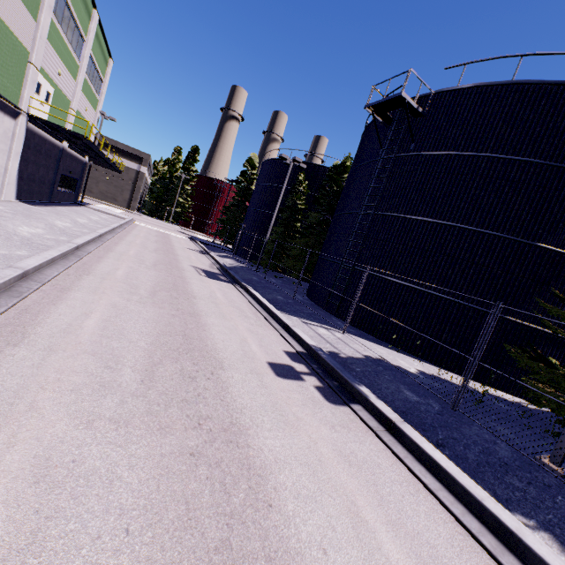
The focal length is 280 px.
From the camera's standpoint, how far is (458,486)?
4.30 m

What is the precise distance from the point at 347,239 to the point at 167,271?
32.9 ft

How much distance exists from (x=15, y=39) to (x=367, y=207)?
1922cm

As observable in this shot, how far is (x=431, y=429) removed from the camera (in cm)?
643

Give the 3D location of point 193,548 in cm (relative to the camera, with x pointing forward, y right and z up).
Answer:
(249, -78, -235)

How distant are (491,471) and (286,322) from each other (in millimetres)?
6500

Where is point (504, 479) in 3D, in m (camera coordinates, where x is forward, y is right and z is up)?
(5.57, 4.37, -3.89)

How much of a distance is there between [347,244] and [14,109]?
1932 centimetres

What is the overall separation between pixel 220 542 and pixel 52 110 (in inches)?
1055

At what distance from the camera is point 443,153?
1296 cm

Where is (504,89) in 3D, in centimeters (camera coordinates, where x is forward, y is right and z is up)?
(1186, 932, 810)

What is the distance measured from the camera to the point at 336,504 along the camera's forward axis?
3475 millimetres

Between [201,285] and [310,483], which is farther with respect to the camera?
[201,285]

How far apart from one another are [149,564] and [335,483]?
7.87 ft

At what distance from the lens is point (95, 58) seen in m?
24.7

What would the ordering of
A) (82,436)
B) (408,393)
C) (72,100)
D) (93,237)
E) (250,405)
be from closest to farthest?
(82,436)
(250,405)
(408,393)
(93,237)
(72,100)

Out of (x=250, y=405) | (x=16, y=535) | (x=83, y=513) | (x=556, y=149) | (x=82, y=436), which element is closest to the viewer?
(x=16, y=535)

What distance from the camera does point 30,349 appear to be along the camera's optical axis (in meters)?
4.39

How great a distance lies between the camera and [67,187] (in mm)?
27344

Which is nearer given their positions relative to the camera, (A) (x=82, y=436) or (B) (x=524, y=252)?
(A) (x=82, y=436)

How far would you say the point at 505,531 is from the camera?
3721 millimetres

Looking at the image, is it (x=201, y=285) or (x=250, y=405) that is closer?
(x=250, y=405)

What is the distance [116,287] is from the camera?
338 inches
